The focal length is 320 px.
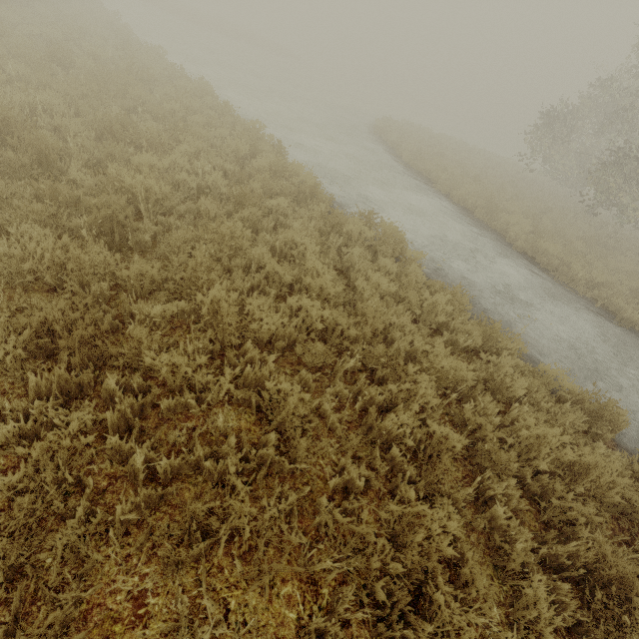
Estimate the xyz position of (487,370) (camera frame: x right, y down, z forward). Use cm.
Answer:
(268, 82, 509)

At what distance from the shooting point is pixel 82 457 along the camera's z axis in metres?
2.62

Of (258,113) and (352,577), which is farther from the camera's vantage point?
(258,113)

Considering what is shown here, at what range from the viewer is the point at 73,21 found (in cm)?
1244

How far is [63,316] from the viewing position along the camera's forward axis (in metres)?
3.29

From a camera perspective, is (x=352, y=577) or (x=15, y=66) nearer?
(x=352, y=577)

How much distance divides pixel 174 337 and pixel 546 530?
4689 millimetres

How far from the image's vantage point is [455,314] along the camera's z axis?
5.82 metres

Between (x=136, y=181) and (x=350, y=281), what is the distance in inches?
158

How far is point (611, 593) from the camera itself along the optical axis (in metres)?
2.99

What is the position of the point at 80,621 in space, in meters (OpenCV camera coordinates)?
(-1.54, 1.94, 2.05)

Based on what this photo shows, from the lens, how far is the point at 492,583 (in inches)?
119

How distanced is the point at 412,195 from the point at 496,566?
12.3 meters

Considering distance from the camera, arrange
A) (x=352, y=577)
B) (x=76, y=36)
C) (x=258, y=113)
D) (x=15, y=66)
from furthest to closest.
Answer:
(x=258, y=113)
(x=76, y=36)
(x=15, y=66)
(x=352, y=577)

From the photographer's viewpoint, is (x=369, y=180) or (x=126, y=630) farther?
(x=369, y=180)

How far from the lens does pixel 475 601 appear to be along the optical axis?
287cm

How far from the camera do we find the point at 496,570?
312 cm

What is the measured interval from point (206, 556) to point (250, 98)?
787 inches

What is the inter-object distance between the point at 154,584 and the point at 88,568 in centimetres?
45

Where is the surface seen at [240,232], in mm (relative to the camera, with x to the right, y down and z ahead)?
(-1232, -1357, 4961)

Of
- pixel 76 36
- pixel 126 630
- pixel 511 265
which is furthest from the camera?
pixel 76 36

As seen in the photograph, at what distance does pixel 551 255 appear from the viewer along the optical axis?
10906 millimetres

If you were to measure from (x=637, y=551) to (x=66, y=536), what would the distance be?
5832mm
